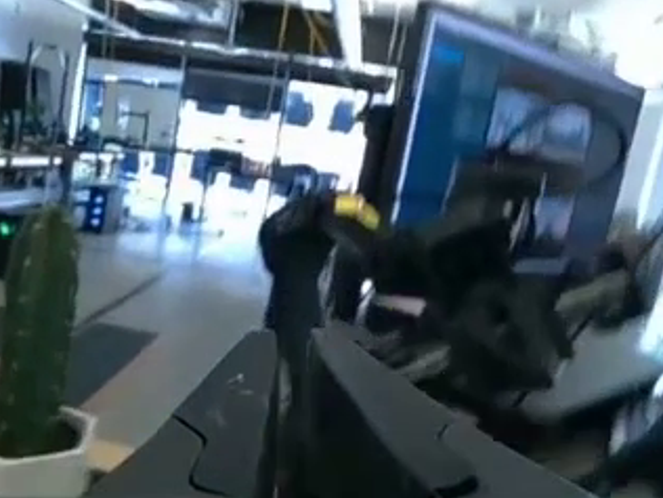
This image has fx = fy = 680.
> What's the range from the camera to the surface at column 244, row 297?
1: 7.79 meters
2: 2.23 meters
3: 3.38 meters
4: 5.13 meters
4
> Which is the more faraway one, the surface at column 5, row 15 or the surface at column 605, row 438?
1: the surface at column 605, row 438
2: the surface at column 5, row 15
2
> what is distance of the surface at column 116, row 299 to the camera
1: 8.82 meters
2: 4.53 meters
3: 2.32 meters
2
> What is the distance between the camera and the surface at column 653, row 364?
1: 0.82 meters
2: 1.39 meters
2
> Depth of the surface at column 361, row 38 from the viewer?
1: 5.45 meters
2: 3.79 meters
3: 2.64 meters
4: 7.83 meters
1
